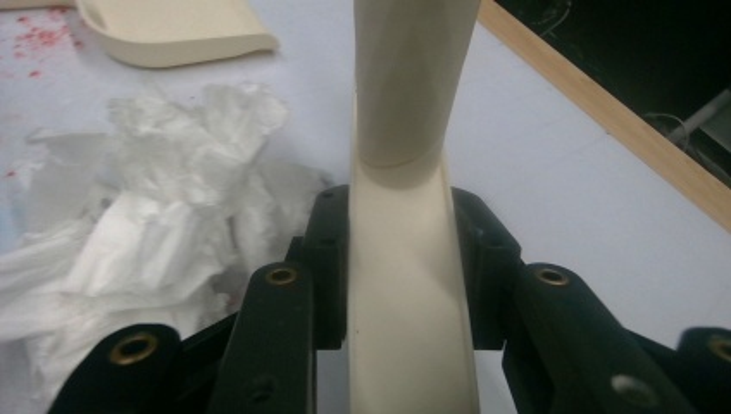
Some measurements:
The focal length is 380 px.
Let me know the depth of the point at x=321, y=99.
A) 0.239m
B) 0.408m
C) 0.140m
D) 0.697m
A)
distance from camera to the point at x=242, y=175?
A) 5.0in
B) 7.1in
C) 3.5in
A)
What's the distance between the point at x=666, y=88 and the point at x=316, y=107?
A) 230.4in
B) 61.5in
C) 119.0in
B)
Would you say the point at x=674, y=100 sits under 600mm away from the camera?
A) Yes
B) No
B)
